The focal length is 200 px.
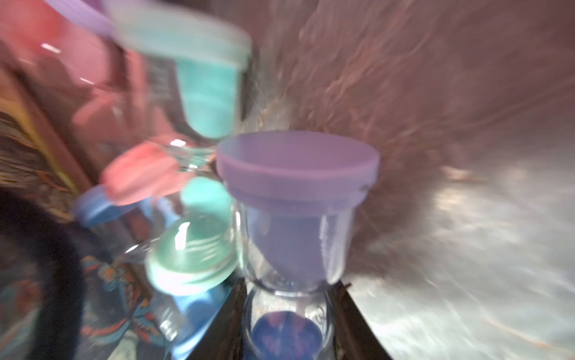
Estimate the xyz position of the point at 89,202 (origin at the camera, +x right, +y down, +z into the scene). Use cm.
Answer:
(-9.8, 1.2, 10.2)

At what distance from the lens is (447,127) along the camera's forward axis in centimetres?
6.9

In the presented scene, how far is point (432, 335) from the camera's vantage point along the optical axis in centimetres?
9.4

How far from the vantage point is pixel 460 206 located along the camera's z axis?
74 millimetres

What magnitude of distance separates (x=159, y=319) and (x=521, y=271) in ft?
0.559

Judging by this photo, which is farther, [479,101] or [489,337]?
[489,337]

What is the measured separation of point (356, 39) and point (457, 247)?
83 mm

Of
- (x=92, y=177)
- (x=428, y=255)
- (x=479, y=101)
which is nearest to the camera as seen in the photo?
(x=479, y=101)

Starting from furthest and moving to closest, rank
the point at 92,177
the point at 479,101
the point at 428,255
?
the point at 92,177
the point at 428,255
the point at 479,101

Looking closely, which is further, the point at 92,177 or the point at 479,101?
the point at 92,177

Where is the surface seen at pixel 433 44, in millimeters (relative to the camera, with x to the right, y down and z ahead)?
(48, -39, 64)

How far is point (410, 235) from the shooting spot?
0.277 feet

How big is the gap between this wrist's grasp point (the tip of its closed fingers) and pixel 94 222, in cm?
10.6

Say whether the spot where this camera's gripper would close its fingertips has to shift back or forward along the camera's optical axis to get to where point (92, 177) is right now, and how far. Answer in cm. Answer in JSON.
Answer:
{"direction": "forward", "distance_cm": 7.5}

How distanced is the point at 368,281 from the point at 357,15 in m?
0.105

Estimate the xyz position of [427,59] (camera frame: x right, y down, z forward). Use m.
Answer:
(0.047, -0.036, 0.066)

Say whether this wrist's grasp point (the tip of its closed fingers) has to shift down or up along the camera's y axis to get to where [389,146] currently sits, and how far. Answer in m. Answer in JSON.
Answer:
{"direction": "up", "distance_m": 0.061}

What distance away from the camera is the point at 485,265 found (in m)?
0.077

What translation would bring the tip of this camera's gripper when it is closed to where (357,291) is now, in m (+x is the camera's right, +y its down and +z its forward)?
(0.037, 0.004, 0.008)

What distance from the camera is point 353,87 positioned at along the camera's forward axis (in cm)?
7.6

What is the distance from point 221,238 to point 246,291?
2.5cm

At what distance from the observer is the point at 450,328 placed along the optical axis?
3.54 inches

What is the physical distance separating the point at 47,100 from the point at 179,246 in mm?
182

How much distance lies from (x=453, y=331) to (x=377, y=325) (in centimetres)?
3.2

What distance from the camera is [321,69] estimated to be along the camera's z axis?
0.078m

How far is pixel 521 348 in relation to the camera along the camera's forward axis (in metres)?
0.081
